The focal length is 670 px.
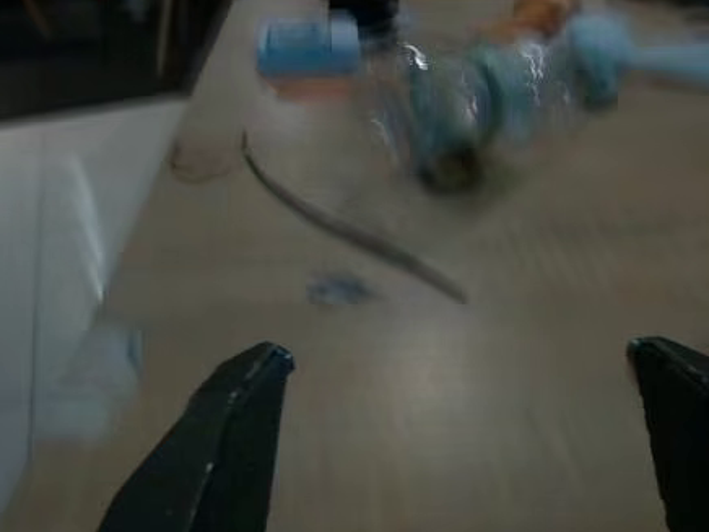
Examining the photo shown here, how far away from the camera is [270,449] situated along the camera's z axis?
0.101m

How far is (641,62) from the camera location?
0.488 meters

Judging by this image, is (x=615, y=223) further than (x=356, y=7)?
No

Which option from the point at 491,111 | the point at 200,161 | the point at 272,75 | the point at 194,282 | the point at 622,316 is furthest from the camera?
the point at 272,75

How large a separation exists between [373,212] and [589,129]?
17.4 centimetres

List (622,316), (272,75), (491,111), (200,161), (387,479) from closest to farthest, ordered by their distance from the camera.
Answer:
(387,479) < (622,316) < (491,111) < (200,161) < (272,75)

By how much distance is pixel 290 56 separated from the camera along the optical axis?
52.0 cm

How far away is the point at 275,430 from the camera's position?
4.07 inches

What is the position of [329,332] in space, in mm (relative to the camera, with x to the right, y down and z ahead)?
(-10, 29, 288)

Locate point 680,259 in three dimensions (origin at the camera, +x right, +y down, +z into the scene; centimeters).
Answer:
(16.2, -0.3, 31.4)

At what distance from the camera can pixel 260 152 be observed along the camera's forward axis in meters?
0.422

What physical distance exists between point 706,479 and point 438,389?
179 millimetres

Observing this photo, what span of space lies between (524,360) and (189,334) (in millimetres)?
143

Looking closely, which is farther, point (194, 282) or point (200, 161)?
point (200, 161)

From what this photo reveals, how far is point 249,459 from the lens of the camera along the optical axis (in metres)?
0.089

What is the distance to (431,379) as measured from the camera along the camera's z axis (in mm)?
262

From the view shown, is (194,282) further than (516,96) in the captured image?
No

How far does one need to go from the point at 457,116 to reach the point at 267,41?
230mm

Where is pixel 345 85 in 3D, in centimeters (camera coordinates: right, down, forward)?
(-0.5, -13.5, 50.0)

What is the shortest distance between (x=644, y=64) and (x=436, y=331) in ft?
1.083

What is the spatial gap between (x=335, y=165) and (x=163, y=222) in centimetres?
10.6

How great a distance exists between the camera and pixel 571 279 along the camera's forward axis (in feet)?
1.010

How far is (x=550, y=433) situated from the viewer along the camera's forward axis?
236 millimetres
